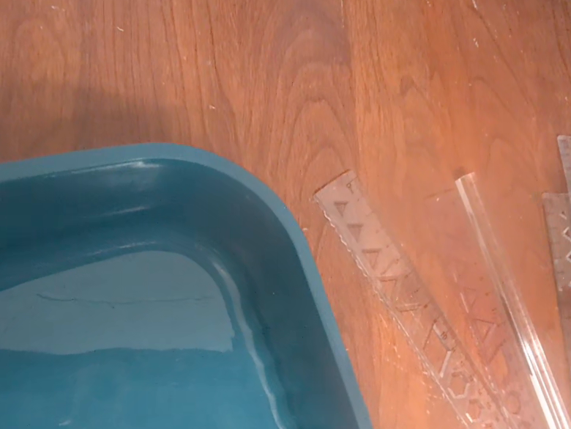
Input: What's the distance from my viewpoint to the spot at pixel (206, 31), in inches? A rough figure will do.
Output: Approx. 11 inches.
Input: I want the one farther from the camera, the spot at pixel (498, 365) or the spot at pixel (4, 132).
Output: The spot at pixel (498, 365).
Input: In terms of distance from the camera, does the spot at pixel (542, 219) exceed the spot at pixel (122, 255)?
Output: Yes.
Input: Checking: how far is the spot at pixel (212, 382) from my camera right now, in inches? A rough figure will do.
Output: Approx. 9 inches.
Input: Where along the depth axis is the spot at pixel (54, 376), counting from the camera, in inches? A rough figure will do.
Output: Approx. 8 inches.
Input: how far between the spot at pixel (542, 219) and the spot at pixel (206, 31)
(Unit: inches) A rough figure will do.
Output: Approx. 9 inches.
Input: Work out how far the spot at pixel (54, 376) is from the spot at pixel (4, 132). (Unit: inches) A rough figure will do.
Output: Approx. 4 inches.
